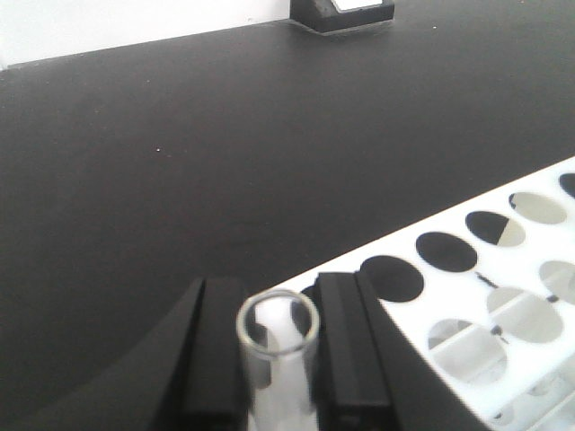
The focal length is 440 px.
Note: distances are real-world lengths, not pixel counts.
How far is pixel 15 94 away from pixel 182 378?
51.2 centimetres

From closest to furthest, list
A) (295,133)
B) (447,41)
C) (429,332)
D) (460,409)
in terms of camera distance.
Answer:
(460,409), (429,332), (295,133), (447,41)

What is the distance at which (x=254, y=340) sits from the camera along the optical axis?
3.64 inches

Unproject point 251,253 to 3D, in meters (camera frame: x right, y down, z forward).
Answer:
(-0.018, 0.039, 0.303)

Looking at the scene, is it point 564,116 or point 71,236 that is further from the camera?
point 564,116

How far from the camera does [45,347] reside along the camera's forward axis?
0.800ft

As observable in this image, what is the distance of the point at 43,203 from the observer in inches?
13.47

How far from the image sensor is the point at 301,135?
0.432 meters

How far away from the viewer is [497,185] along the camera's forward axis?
369 millimetres

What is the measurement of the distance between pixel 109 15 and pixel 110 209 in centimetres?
36.3

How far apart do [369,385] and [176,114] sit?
0.418 m

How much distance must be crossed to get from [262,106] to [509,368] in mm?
386

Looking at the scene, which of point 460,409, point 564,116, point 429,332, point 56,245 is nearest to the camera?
point 460,409

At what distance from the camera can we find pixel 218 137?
42.6 cm

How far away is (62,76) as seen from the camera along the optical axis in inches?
20.87

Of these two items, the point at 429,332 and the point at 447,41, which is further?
the point at 447,41

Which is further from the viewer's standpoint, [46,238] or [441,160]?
[441,160]

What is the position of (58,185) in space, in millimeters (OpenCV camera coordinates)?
(-177, -9, 361)

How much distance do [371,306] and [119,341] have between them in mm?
189

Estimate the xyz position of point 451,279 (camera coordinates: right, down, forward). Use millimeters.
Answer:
(63, 30, 160)

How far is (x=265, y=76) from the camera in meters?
0.544

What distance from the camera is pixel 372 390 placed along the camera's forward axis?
0.080m

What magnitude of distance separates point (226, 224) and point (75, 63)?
374mm
